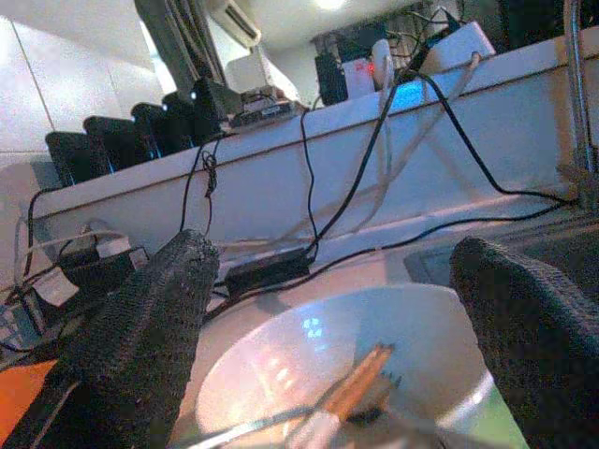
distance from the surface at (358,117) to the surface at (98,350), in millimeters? 533 millimeters
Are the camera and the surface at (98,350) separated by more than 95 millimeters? No
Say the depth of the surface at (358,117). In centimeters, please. 54.9 centimeters
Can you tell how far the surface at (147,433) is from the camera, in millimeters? 66 millimeters
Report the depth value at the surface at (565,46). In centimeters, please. 46.7 centimeters
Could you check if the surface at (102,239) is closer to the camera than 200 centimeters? Yes
